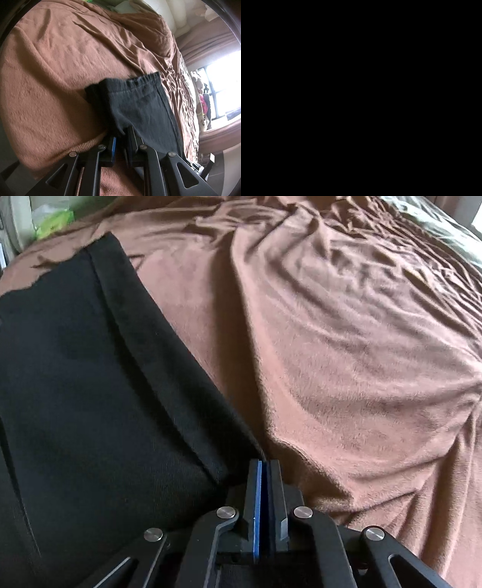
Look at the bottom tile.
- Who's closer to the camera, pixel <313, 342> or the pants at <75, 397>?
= pants at <75, 397>
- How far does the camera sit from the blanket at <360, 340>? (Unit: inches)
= 8
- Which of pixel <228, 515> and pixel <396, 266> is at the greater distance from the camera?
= pixel <396, 266>
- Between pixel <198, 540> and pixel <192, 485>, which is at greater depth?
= pixel <192, 485>
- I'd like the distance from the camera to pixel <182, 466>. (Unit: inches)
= 6
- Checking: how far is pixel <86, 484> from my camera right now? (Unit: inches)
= 5
